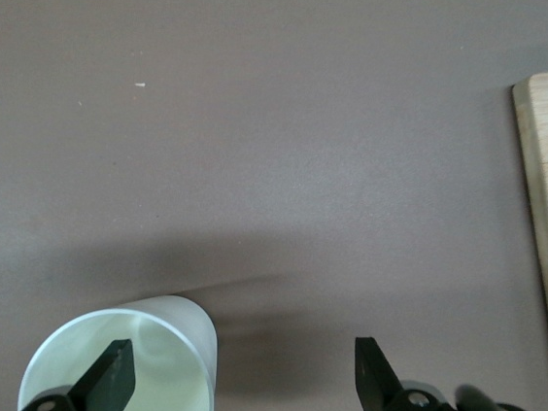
Who's farther from the camera here, point [387, 76] or the cup seen at [180, 332]?
Answer:
point [387, 76]
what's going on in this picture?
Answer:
a black two-fingered gripper is over a plain greyish-brown surface, with one finger at the opening of a white cup and a pale wooden edge off to the right.
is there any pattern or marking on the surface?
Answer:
it's mostly plain greyish brown, with a few tiny pale specks.
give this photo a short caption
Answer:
gripper with a white cup
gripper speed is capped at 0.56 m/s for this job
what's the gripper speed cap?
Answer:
0.56 m/s
